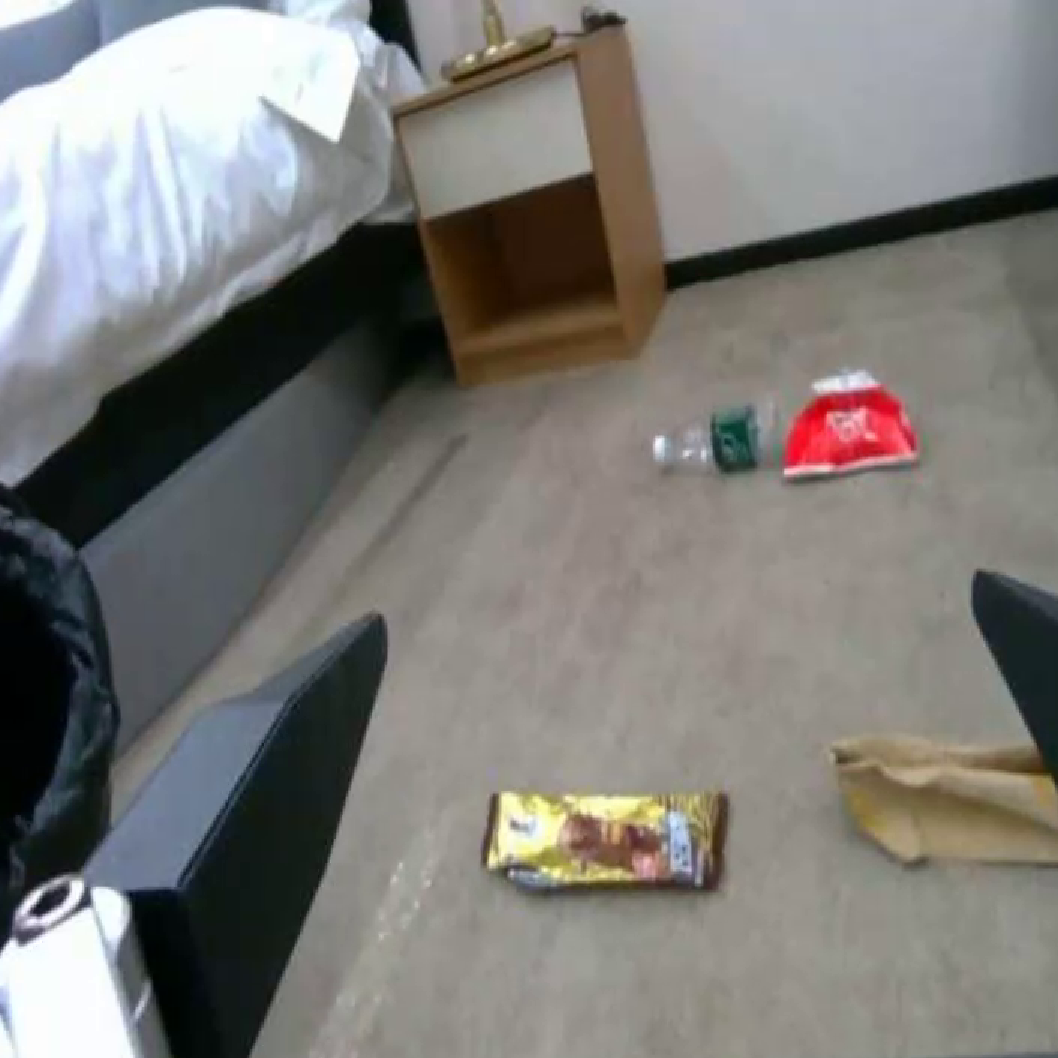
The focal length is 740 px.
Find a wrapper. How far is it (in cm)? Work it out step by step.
Location: (606, 839)
Opposite edges: (484, 841), (724, 841)
Apparent size = 724 − 484 = 240 px
Real size ≈ 20.3 cm
Depth = focal length × real size ÷ apparent size = 740 × 20.3 ÷ 240 = 62.6 cm
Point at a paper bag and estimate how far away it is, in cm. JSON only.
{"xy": [955, 802], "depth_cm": 51.6}
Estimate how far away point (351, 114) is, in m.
1.22
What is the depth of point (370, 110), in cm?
122.3
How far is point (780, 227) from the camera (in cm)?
159.3
